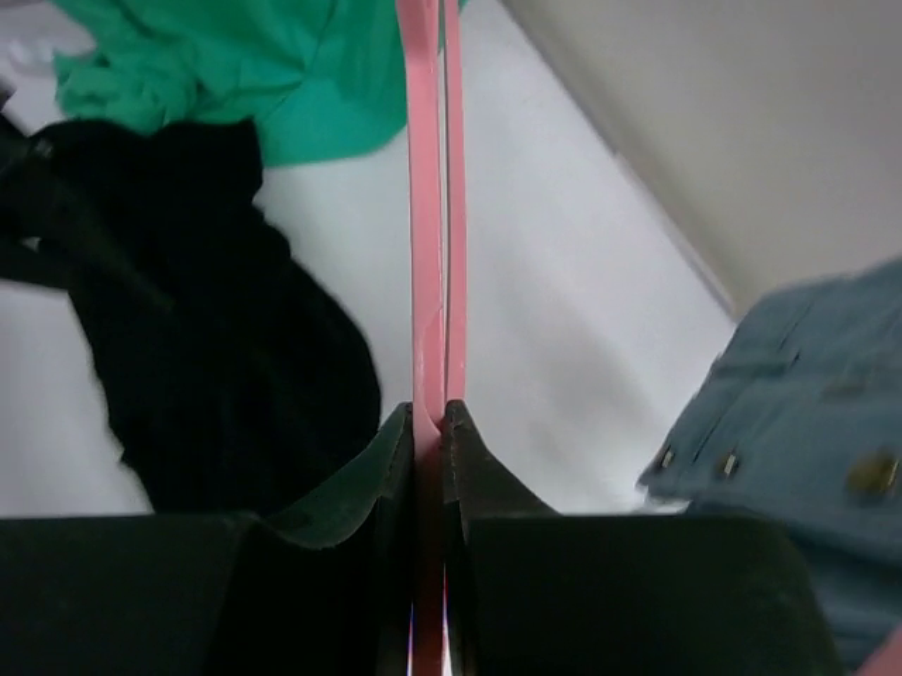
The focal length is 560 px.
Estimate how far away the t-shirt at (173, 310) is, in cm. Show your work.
Real span ≈ 18.1 cm
Opposite edges: (92, 355), (289, 249)
Span in pixels = √((289 − 92)² + (355 − 249)²) = 224 px
Distance = focal length × real span / span in pixels = 560 × 18.1 / 224 = 45.2 cm
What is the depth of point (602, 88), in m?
0.680
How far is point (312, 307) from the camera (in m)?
0.495
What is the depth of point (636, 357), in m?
0.586
